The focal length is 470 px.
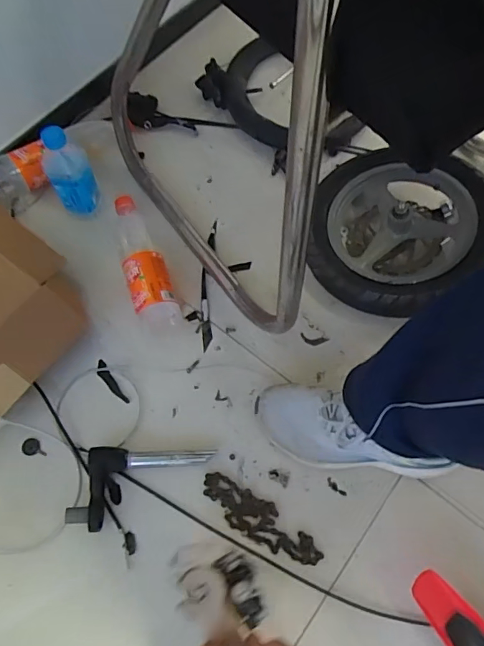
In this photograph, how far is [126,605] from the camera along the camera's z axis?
58.4 cm

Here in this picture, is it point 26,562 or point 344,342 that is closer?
point 26,562

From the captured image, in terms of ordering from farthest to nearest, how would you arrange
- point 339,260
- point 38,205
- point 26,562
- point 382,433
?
point 38,205, point 339,260, point 26,562, point 382,433

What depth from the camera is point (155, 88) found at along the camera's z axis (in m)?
0.85

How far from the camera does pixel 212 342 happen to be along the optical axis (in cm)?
70.8

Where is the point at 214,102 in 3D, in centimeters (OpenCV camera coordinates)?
(-5.1, -40.9, 86.7)

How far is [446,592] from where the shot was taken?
54.3 centimetres

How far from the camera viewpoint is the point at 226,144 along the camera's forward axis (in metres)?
0.85

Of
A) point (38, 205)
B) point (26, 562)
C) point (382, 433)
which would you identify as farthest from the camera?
point (38, 205)

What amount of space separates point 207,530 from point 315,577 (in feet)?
0.49

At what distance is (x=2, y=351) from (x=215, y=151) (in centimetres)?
49.7

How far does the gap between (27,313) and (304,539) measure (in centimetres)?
46.9

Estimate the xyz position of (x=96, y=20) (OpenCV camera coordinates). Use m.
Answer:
(-0.238, -0.496, 0.768)

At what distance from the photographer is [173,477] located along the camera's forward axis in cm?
62.9

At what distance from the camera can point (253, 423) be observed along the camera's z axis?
2.179 ft

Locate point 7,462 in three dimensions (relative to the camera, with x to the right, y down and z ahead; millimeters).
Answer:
(-318, 189, 628)

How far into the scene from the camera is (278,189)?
820 millimetres

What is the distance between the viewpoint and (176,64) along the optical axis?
33.69 inches

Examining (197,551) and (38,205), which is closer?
(197,551)

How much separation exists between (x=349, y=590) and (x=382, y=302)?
0.38m

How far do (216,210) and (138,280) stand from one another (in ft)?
0.68

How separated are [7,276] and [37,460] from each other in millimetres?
251

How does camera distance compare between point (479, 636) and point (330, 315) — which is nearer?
point (479, 636)
